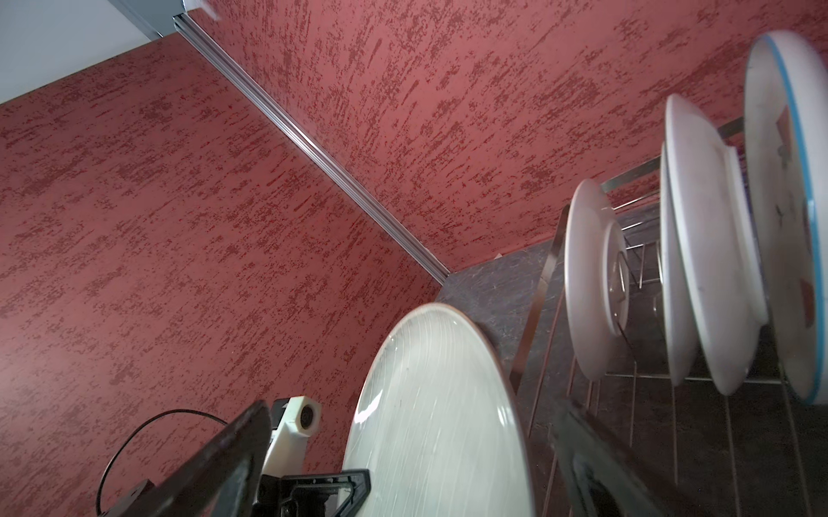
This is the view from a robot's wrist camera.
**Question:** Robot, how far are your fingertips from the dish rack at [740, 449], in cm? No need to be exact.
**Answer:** 28 cm

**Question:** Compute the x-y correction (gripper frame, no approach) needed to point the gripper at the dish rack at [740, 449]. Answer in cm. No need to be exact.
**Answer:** right: 24 cm; down: 13 cm

